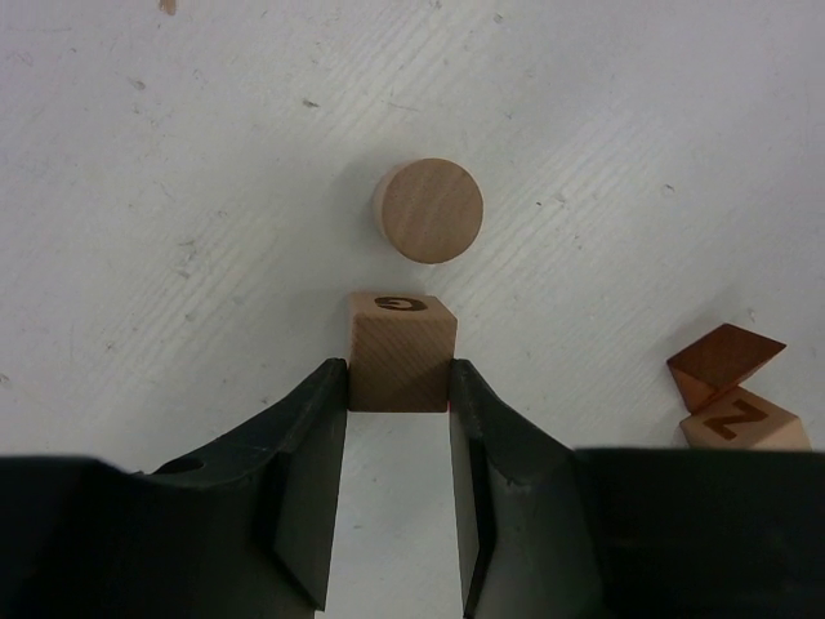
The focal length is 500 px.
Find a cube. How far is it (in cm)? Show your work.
Location: (402, 334)
Edges: (351, 352), (453, 352)
Size in pixels = 453 - 351 = 102 px
Actual size ~ 2.9 cm
Distance = focal length * actual size / size in pixels = 500 * 2.9 / 102 = 14.2 cm
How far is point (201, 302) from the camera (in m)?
0.165
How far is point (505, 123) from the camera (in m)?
0.168
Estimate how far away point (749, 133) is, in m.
0.186
